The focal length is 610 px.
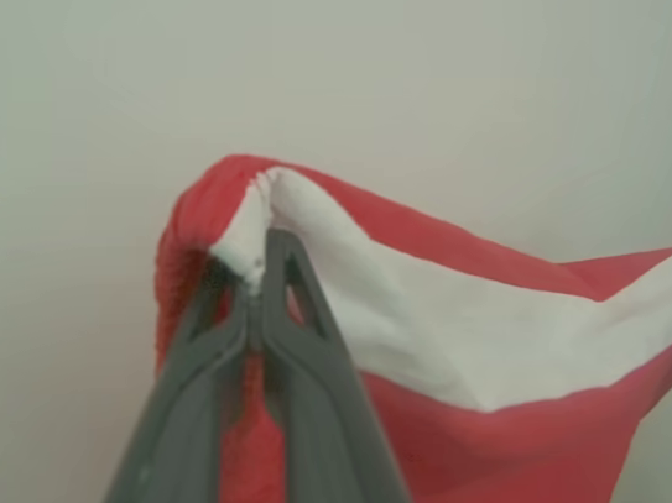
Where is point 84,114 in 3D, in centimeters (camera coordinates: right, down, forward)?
(-10.4, -5.7, 23.4)

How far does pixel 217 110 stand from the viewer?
27.2cm

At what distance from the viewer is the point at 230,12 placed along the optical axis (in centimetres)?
25.5

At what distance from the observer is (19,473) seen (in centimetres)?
25.3

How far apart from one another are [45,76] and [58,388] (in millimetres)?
134

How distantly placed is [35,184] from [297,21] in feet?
0.462

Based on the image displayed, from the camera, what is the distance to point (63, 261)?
0.232 m

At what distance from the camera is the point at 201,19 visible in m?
0.249

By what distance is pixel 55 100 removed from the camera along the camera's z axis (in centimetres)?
22.4

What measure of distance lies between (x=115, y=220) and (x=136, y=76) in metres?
0.063

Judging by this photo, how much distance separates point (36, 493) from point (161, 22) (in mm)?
222

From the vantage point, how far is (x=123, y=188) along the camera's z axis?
253 millimetres

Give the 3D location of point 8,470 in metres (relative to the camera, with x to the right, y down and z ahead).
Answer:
(-0.145, 0.098, 0.248)

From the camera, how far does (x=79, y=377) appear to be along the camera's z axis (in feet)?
0.831

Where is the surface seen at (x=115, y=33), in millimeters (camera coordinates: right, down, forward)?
(-89, -89, 230)

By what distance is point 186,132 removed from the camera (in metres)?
0.267
